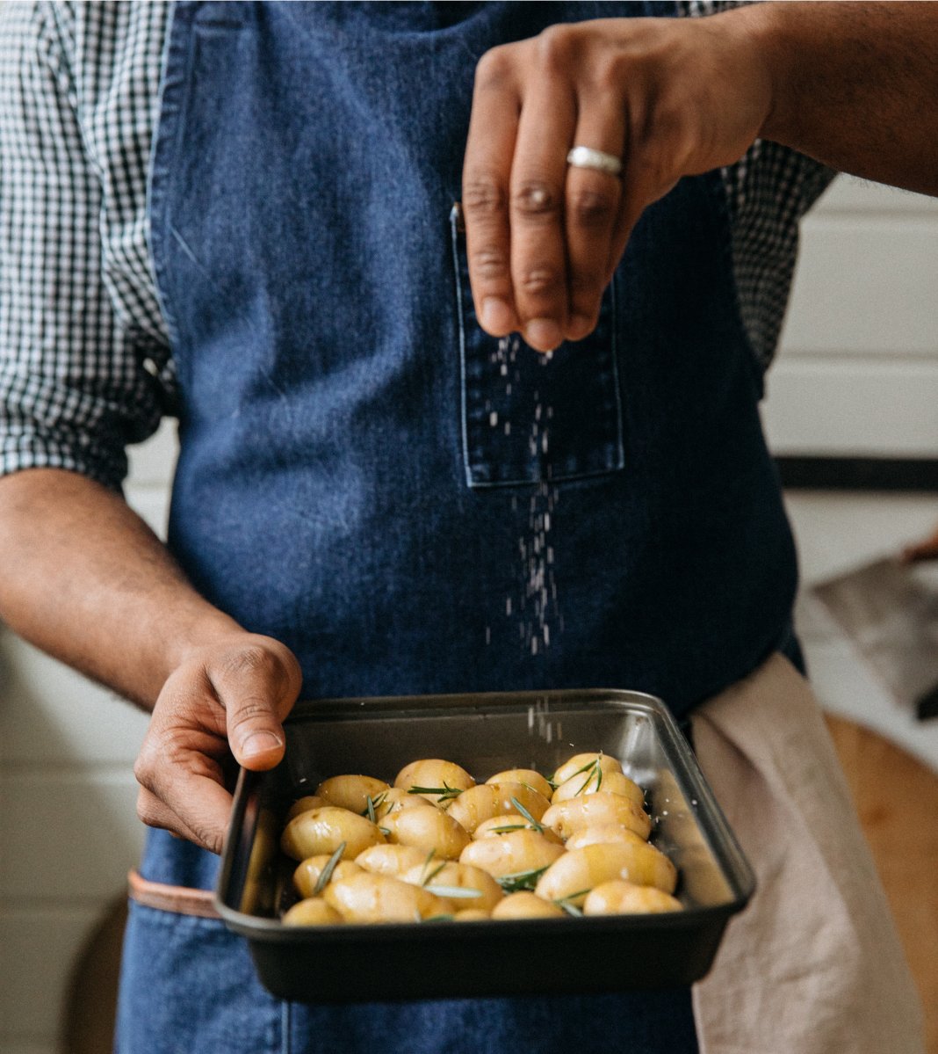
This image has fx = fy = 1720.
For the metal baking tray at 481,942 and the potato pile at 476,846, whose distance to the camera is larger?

The potato pile

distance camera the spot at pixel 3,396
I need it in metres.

1.118 m

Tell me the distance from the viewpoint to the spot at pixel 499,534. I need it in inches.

40.9 in

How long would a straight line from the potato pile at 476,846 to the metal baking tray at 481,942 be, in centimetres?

11.6 cm

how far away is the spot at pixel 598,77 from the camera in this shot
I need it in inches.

31.8 in

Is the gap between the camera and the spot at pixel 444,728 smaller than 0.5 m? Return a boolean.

False

